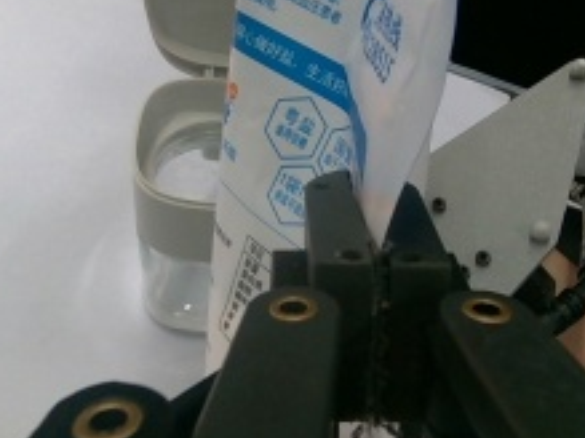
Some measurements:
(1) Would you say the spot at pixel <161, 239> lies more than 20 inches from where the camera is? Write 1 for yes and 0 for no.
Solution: 0
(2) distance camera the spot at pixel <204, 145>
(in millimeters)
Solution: approx. 275 millimeters
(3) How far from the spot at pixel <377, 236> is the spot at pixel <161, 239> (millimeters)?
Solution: approx. 153 millimeters
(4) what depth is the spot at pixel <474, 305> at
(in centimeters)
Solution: approx. 7.9 centimeters
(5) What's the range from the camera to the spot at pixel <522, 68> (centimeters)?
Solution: approx. 138.5 centimeters
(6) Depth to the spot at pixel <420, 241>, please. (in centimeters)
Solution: approx. 9.3 centimeters
